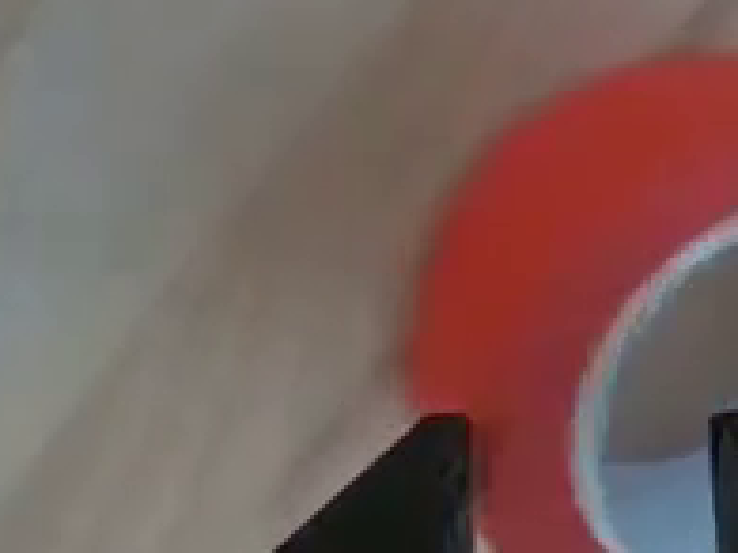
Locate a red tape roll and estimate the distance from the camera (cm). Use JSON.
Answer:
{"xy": [724, 361], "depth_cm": 14.2}

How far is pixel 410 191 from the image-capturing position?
12.6 cm

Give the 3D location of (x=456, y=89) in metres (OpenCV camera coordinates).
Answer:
(0.009, -0.019, 0.123)

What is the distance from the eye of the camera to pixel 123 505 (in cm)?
13.2

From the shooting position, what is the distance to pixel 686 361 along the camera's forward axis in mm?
141

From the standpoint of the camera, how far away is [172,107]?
117mm

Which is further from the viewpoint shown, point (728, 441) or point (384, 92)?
point (384, 92)

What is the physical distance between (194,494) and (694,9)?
0.073m

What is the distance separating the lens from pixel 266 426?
132mm

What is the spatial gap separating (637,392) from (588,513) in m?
0.028

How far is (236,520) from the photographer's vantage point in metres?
0.136

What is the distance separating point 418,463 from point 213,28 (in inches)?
1.84

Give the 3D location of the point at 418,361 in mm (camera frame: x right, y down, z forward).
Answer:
(6, 9, 132)

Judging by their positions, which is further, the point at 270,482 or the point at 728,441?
the point at 270,482

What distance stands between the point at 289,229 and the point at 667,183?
0.125 ft

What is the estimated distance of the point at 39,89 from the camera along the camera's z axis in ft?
0.373

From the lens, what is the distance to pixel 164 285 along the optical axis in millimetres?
124
